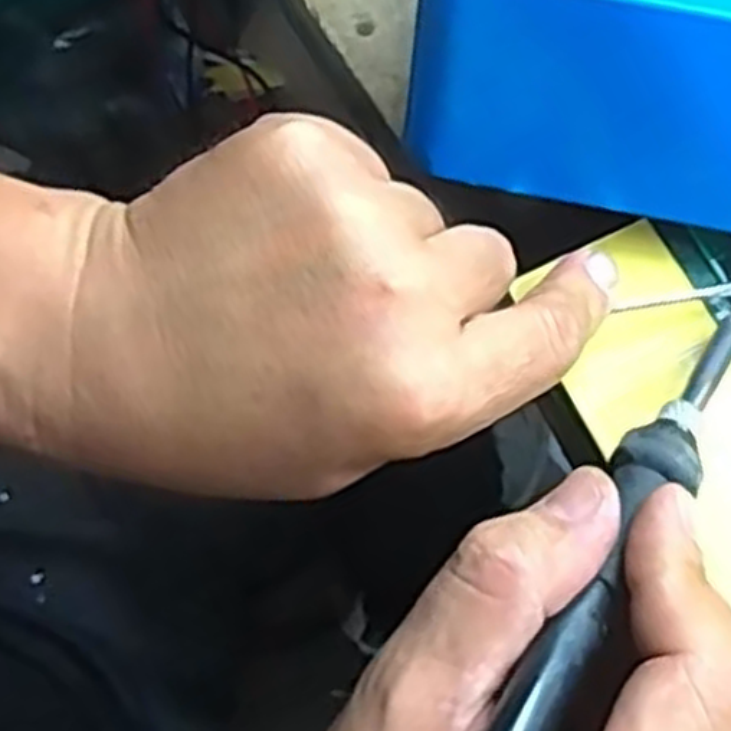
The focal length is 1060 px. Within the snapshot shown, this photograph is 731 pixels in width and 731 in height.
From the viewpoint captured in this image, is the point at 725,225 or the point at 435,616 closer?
the point at 435,616

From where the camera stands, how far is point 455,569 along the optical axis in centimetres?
23.7

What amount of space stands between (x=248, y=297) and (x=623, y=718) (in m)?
0.121

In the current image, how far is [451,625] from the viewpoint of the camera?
9.24 inches

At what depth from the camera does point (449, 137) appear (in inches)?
12.48

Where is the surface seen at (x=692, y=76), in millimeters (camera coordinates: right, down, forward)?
(92, -81, 282)

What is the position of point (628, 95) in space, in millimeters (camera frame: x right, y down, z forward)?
(75, -78, 291)

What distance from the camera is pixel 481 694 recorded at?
0.231m

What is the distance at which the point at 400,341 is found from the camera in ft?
0.796

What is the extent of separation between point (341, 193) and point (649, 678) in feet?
0.409

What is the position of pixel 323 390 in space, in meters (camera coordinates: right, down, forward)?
(-0.009, 0.005, 0.246)

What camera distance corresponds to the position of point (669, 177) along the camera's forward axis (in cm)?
30.3

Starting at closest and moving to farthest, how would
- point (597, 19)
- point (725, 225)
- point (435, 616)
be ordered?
point (435, 616), point (597, 19), point (725, 225)

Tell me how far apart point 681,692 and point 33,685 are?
27.7 cm

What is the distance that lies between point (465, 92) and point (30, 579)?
354 millimetres

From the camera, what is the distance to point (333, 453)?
0.253 meters

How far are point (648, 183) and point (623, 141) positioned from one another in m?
0.016

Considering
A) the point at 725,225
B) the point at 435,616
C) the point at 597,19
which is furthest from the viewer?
the point at 725,225

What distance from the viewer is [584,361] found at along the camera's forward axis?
320mm

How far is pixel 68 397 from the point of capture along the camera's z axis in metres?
0.264

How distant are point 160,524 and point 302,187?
34.6cm

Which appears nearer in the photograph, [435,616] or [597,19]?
[435,616]
